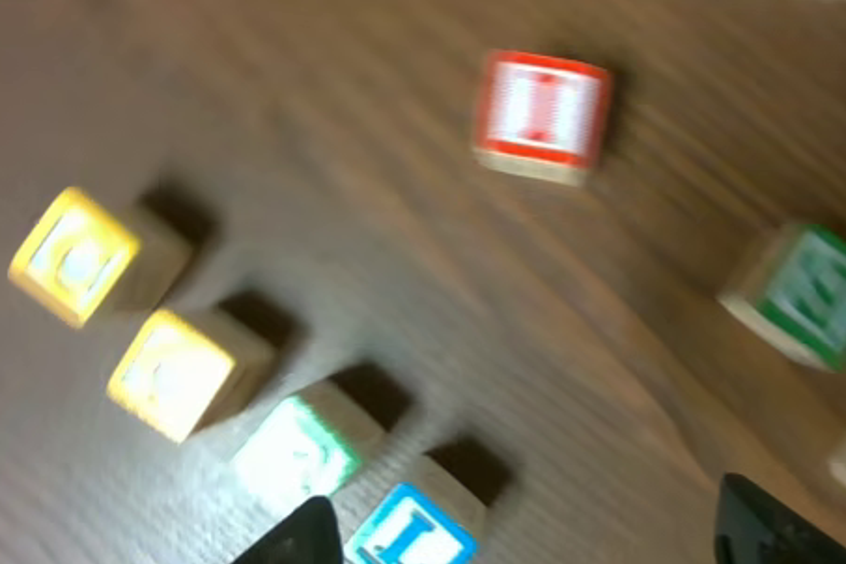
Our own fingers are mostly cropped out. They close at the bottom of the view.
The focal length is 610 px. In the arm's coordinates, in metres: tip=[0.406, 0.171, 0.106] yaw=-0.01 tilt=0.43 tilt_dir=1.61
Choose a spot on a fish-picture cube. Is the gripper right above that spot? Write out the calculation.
Fish-picture cube: at (544, 98)
Going straight down, the gripper lands at: (521, 422)
Error right in the picture ≈ 0.007 m
Error up in the picture ≈ 0.099 m
Picture right, in the arm's axes = (cos(yaw), sin(yaw)) = (cos(-0.01), sin(-0.01)) = (1.000, -0.010)
Picture up, in the arm's axes = (-sin(yaw), cos(yaw)) = (0.010, 1.000)
Move = error right × picture right + error up × picture up = 0.007 × (1.000, -0.010) + 0.099 × (0.010, 1.000) = (0.008, 0.099) m
Target = tip + move = (0.406, 0.171) + (0.008, 0.099) = (0.414, 0.270) m
Distance to move = √(0.008² + 0.099²) = 0.099 m
Lined up (within 0.02 m)? 0.099 ≥ 0.02, so no
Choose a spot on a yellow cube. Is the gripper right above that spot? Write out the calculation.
Yellow cube: at (195, 365)
Going straight down, the gripper lands at: (521, 422)
Error right in the picture ≈ -0.097 m
Error up in the picture ≈ 0.022 m
Picture right, in the arm's axes = (cos(yaw), sin(yaw)) = (cos(-0.01), sin(-0.01)) = (1.000, -0.010)
Picture up, in the arm's axes = (-sin(yaw), cos(yaw)) = (0.010, 1.000)
Move = error right × picture right + error up × picture up = -0.097 × (1.000, -0.010) + 0.022 × (0.010, 1.000) = (-0.097, 0.023) m
Target = tip + move = (0.406, 0.171) + (-0.097, 0.023) = (0.309, 0.194) m
Distance to move = √((-0.097)² + 0.023²) = 0.100 m
Lined up (within 0.02 m)? 0.100 ≥ 0.02, so no
